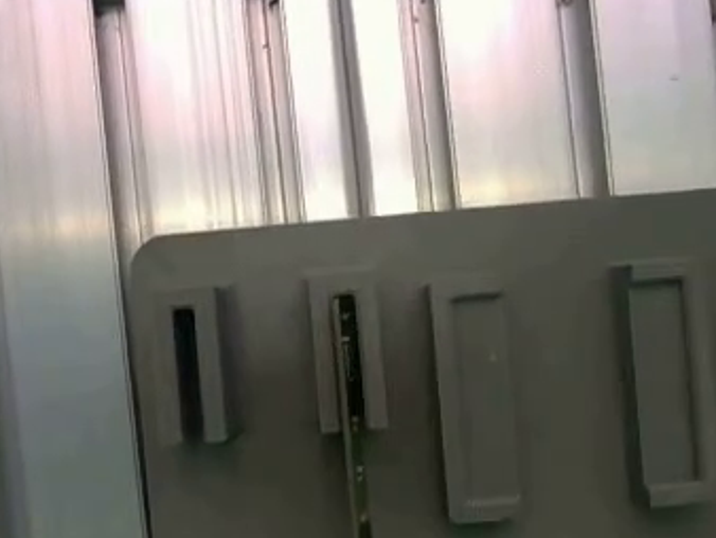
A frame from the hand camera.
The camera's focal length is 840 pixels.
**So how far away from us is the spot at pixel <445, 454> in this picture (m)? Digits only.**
0.198

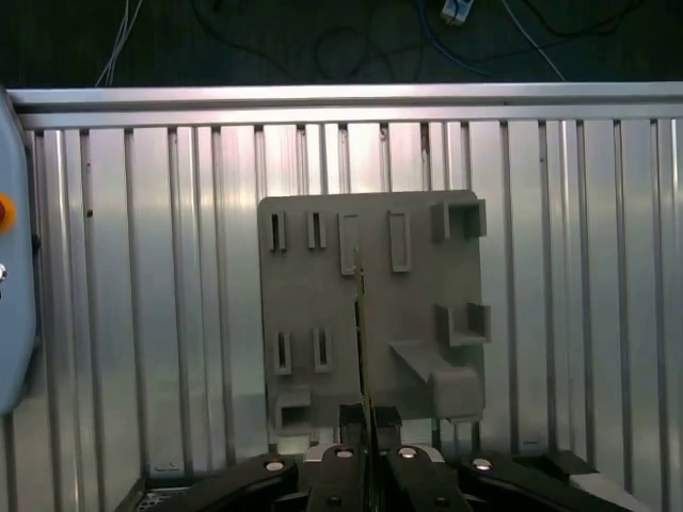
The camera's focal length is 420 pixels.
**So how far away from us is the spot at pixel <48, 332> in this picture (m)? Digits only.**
0.383

